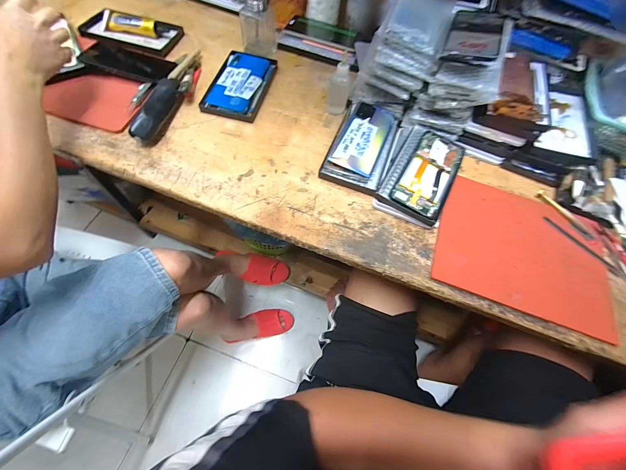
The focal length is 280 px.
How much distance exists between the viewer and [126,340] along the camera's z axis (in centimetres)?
48.0

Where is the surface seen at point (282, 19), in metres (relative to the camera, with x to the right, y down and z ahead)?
(-0.066, -0.466, 0.607)

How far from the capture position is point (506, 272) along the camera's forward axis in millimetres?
411

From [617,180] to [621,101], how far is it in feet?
0.465

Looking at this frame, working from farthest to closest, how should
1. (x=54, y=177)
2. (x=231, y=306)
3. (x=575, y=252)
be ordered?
(x=231, y=306), (x=575, y=252), (x=54, y=177)

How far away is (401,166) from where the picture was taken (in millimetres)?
444

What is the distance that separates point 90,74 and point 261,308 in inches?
31.61

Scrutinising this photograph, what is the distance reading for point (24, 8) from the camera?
1.163ft

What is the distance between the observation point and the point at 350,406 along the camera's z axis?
305 millimetres

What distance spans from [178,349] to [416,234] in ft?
2.928

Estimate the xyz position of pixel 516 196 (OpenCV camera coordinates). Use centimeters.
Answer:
(33.9, -6.4, 46.6)

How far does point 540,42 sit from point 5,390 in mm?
1005

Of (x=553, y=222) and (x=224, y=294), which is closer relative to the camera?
(x=553, y=222)

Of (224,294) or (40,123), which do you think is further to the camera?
(224,294)

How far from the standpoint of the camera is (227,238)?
0.986 meters

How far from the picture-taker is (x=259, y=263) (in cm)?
91.2

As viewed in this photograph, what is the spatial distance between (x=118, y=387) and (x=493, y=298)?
1073mm

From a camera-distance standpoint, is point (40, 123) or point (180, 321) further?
point (180, 321)

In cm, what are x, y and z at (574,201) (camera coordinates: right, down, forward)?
(43.8, -5.6, 46.9)

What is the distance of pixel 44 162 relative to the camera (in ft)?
1.160

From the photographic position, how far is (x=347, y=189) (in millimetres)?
454

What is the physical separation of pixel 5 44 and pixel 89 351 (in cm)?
42.2

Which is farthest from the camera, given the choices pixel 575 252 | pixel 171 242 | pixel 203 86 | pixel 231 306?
pixel 171 242
